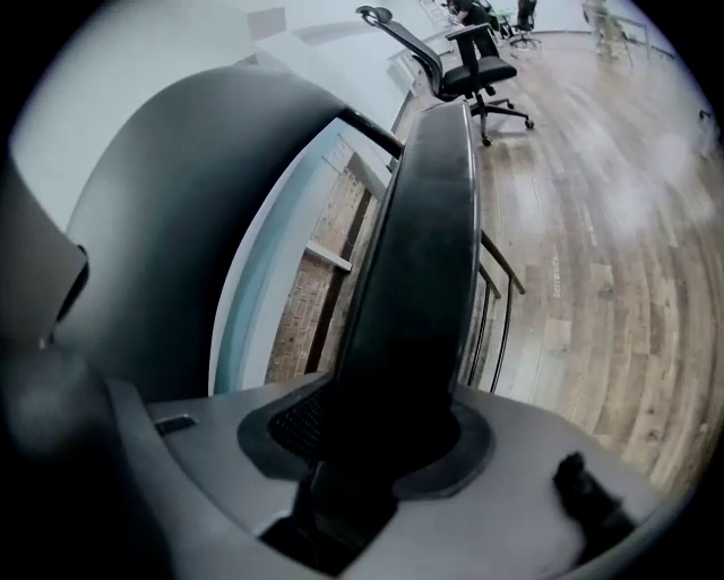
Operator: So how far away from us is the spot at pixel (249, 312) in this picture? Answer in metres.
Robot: The spot at pixel (249, 312) sits about 0.205 m away.
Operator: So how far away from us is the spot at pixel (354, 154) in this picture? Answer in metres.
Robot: The spot at pixel (354, 154) sits about 0.304 m away.
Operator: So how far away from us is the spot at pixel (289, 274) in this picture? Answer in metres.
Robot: The spot at pixel (289, 274) sits about 0.240 m away.
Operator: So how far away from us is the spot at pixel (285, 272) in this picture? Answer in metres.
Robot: The spot at pixel (285, 272) sits about 0.236 m away.
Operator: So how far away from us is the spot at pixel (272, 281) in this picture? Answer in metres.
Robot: The spot at pixel (272, 281) sits about 0.223 m away.
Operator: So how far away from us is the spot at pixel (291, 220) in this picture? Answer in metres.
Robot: The spot at pixel (291, 220) sits about 0.232 m away.
